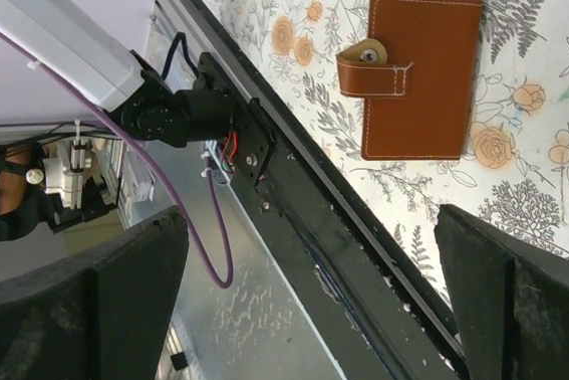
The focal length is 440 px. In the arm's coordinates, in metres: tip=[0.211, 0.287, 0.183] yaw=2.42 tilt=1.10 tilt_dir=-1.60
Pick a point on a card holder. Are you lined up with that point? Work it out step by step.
Card holder: pixel (405, 69)
Where the gripper would land, going straight down: (546, 165)
Error right in the image: about -0.064 m
Error up in the image: about 0.057 m
Image right, in the arm's axes = (cos(yaw), sin(yaw)) = (cos(2.42), sin(2.42)) = (-0.751, 0.661)
Image up, in the arm's axes = (-sin(yaw), cos(yaw)) = (-0.661, -0.751)
Move = error right * image right + error up * image up = -0.064 * (-0.751, 0.661) + 0.057 * (-0.661, -0.751) = (0.010, -0.085) m
New position = tip + move = (0.211, 0.287) + (0.010, -0.085) = (0.221, 0.202) m
Length of the move = sqrt(0.010^2 + (-0.085)^2) = 0.086 m
Lined up (within 0.02 m)? 0.086 >= 0.02, so no
